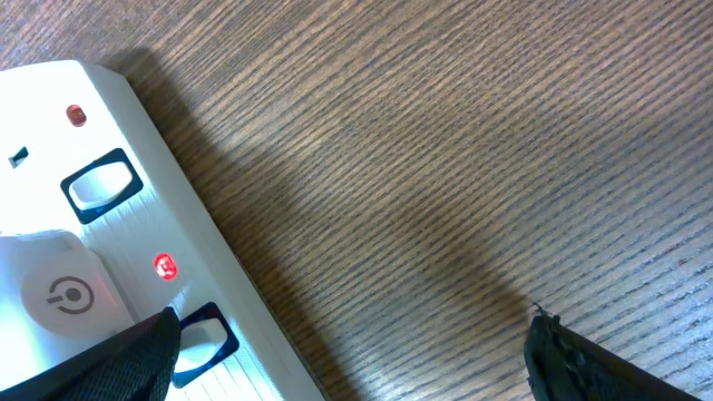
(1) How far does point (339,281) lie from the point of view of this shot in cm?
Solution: 11.2
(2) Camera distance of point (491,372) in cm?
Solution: 10.1
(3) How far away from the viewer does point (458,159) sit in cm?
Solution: 10.1
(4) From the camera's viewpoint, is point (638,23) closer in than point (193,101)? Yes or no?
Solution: yes
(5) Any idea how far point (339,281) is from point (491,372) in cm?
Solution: 5.0
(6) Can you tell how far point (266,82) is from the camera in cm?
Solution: 11.6
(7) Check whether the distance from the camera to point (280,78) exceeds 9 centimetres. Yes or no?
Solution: yes
